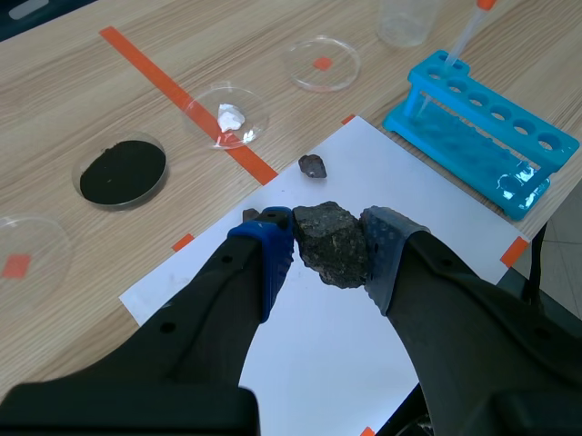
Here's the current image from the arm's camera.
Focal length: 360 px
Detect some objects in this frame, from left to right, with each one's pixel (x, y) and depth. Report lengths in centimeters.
clear petri dish: [35, 252], 30.7 cm
black powder: [124, 172], 34.6 cm
clear petri dish: [125, 171], 34.6 cm
orange tape strip: [188, 238], 31.7 cm
clear petri dish: [205, 106], 39.3 cm
white powder: [229, 117], 36.8 cm
orange tape strip: [245, 157], 36.2 cm
clear petri dish: [322, 64], 43.2 cm
white paper sheet: [325, 360], 27.1 cm
clear plastic cup: [401, 23], 42.8 cm
blue test tube rack: [497, 147], 35.7 cm
orange tape strip: [519, 244], 32.1 cm

